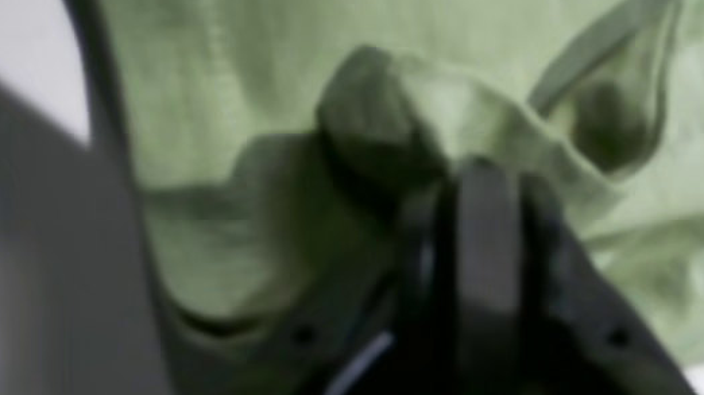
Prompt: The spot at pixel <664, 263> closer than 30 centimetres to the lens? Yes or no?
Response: yes

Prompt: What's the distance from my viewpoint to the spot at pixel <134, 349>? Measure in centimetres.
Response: 14.9

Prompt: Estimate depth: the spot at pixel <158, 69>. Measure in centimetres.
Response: 13.9

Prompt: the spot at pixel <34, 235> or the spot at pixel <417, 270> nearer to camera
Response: spot at pixel <417, 270>

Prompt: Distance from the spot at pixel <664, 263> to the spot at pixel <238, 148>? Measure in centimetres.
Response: 9.7

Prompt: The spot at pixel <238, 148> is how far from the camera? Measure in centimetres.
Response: 14.4

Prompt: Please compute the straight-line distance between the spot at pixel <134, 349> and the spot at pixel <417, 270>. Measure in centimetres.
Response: 7.5

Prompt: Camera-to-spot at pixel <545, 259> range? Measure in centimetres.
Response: 9.7

